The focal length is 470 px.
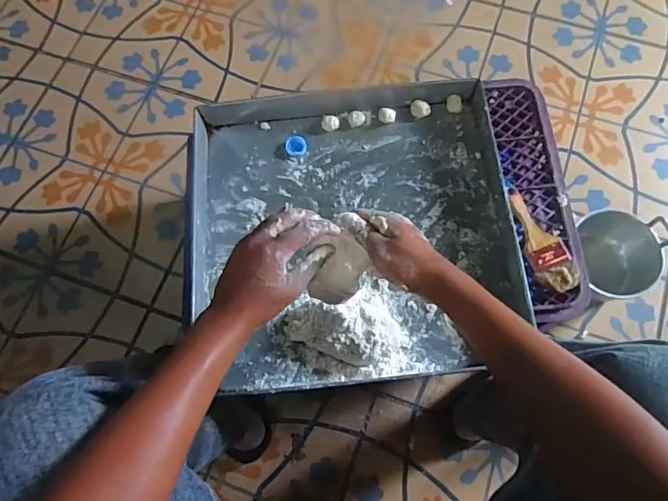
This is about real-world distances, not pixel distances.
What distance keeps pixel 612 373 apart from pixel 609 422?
74mm

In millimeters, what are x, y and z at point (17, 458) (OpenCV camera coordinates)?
(-246, 162, 376)

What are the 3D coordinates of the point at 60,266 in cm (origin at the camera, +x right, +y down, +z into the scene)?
(-57.2, 3.5, 101.0)

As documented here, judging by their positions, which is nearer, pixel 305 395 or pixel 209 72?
pixel 305 395

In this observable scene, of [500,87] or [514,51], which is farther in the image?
[514,51]

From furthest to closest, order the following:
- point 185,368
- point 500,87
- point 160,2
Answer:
point 160,2
point 500,87
point 185,368

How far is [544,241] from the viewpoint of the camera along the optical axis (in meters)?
0.686

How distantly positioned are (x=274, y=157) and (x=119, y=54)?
686 mm

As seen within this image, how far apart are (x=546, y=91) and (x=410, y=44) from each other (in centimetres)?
35.0

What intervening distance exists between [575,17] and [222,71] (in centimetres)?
90.2

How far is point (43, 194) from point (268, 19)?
2.278ft

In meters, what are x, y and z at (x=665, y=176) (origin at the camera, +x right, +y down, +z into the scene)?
(0.741, -0.166, 1.013)

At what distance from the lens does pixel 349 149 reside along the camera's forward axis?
76.6 cm

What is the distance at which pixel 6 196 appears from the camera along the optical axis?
1.075 metres

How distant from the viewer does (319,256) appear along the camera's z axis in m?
0.501

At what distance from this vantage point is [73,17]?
48.37 inches

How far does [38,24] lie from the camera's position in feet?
4.030

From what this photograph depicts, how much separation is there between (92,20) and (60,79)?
7.29 inches

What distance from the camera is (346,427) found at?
895 millimetres

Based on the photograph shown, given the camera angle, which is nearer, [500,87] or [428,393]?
[500,87]

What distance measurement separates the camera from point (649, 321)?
92.3 centimetres

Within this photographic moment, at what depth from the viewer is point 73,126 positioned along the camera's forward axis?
113.2 centimetres

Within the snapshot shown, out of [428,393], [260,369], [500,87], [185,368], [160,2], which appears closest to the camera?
[185,368]
